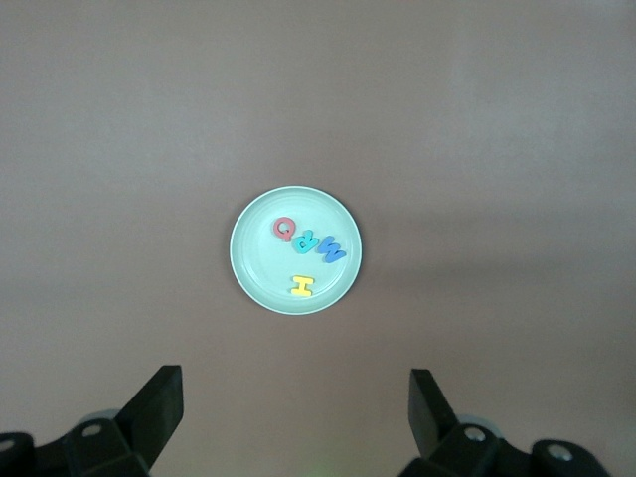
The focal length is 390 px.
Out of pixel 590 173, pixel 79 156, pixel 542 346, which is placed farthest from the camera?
pixel 542 346

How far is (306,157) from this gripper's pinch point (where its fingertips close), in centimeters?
46.5

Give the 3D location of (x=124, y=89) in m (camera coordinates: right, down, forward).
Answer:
(-0.288, -0.224, 0.560)

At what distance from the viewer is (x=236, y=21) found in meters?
0.551

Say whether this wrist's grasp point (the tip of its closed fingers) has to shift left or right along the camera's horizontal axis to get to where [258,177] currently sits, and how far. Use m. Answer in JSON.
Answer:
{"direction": "left", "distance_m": 0.085}

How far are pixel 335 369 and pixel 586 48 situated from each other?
2.089 feet

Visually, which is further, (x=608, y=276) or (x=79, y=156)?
(x=608, y=276)

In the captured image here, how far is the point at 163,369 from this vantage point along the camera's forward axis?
0.476ft

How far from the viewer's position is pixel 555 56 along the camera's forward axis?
579 millimetres

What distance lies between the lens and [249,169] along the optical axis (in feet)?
1.925

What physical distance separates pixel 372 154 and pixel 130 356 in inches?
19.98

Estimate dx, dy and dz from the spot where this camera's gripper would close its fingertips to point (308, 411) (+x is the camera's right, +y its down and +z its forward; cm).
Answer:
(-1.1, 22.8, 49.4)

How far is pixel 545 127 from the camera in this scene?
59.6 centimetres

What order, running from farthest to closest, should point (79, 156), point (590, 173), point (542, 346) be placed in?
point (542, 346) > point (590, 173) > point (79, 156)

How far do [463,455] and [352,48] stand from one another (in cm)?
57.9

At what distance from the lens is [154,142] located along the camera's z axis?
574 mm

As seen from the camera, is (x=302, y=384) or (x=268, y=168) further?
(x=302, y=384)

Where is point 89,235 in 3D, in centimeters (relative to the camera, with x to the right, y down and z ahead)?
(-35.8, -1.2, 59.2)

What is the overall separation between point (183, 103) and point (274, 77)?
0.141 meters

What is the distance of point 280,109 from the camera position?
574 mm

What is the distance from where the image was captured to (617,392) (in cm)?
67.9

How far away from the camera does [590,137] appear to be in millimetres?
602

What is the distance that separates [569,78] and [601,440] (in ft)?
2.080

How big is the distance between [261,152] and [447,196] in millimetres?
297

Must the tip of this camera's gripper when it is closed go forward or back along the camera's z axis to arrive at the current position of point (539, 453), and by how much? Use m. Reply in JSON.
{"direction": "back", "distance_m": 0.068}

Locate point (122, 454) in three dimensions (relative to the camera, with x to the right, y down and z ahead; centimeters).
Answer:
(-4.7, 5.0, 9.0)
